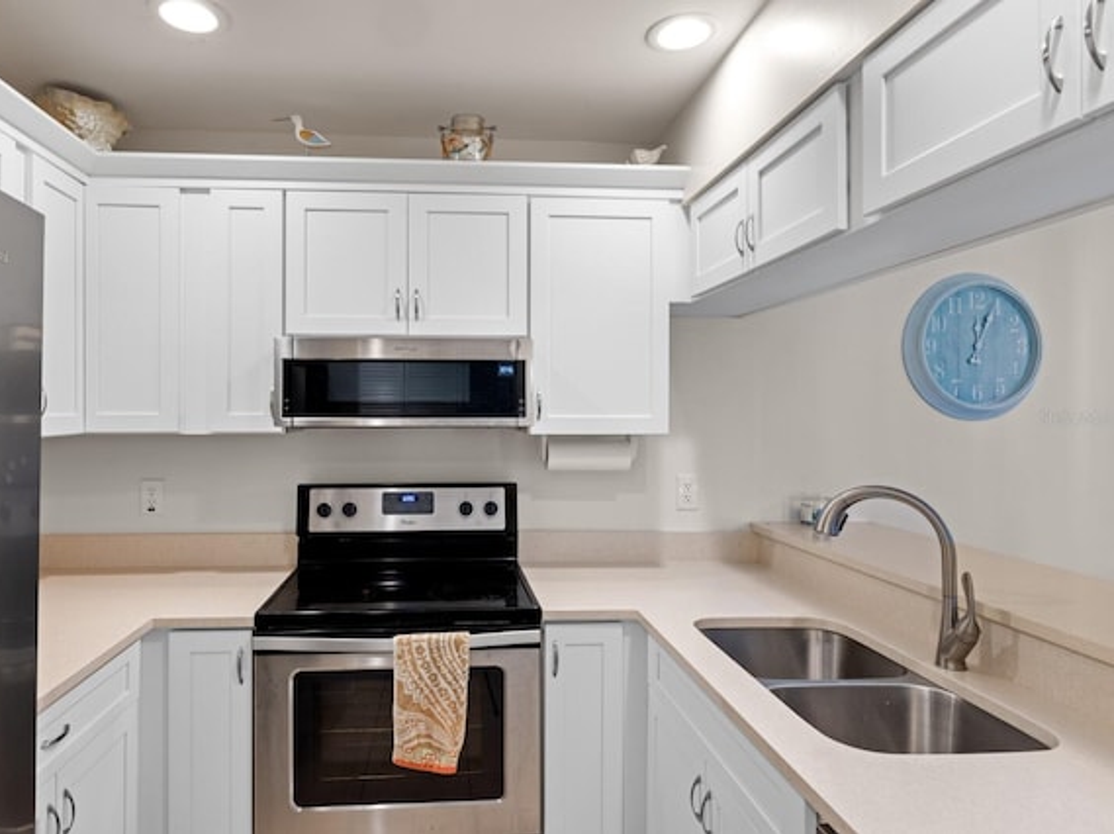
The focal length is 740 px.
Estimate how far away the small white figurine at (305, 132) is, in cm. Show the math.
Edge pixels: (273, 119), (331, 145)
Real size ~ 19.0 cm
Apparent size = sqrt((331 - 273)**2 + (145 - 119)**2) = 64 px
Distance from the camera = focal length * real size / apparent size = 740 * 19.0 / 64 = 219.7 cm
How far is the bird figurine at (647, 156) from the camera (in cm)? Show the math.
Edge pixels: (629, 154), (666, 149)
Real size ~ 11.6 cm
Apparent size = sqrt((666 - 629)**2 + (154 - 149)**2) = 37 px
Distance from the camera = focal length * real size / apparent size = 740 * 11.6 / 37 = 232.0 cm
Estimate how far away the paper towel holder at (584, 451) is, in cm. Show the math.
Edge pixels: (543, 453), (636, 453)
Real size ~ 31.0 cm
Apparent size = 636 - 543 = 93 px
Distance from the camera = focal length * real size / apparent size = 740 * 31.0 / 93 = 246.7 cm
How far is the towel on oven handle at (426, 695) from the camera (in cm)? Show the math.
Edge pixels: (432, 633), (430, 773)
Real size ~ 36.0 cm
Apparent size = sqrt((432 - 430)**2 + (773 - 633)**2) = 140 px
Distance from the camera = focal length * real size / apparent size = 740 * 36.0 / 140 = 190.3 cm
